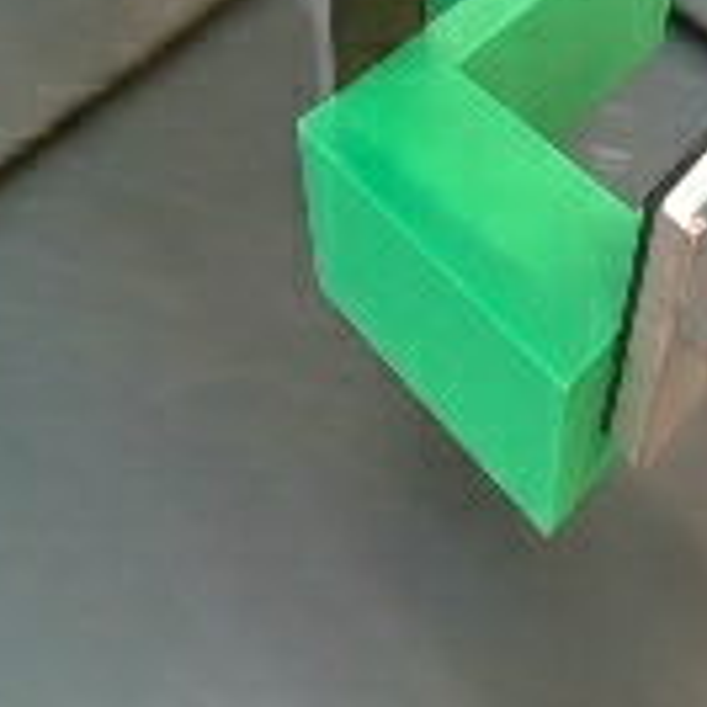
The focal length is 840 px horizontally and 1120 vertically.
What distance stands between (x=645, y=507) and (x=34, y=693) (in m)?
0.156

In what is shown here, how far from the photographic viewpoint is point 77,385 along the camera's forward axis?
0.244 metres

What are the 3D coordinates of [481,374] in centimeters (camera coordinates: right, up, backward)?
(2.2, -0.3, -14.4)

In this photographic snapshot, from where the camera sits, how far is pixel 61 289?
0.857 ft

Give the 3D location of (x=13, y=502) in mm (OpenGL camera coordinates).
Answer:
(-89, -30, -227)

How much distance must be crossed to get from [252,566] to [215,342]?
57 millimetres

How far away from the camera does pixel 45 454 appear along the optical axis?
233 mm

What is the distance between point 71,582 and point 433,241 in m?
0.124

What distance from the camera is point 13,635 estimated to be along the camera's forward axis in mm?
209

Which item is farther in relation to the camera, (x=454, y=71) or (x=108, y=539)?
(x=108, y=539)

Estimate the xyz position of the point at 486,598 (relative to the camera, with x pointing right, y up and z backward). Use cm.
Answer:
(3.3, -4.6, -20.4)

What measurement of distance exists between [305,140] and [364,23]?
0.021 m

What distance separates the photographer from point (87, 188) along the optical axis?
0.281m

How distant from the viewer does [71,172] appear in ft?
0.934

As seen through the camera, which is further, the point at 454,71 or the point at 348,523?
the point at 348,523

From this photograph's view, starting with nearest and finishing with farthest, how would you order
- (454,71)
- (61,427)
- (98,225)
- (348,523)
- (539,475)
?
(539,475) < (454,71) < (348,523) < (61,427) < (98,225)

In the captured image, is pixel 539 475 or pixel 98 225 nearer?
pixel 539 475

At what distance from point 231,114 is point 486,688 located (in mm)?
173

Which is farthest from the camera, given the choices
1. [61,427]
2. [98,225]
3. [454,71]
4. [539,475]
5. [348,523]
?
[98,225]

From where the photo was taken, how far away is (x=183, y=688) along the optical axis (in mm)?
199

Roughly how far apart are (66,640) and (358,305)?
99 mm

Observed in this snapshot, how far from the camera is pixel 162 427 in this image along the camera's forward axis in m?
0.235

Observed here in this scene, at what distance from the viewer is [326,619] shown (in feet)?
0.670
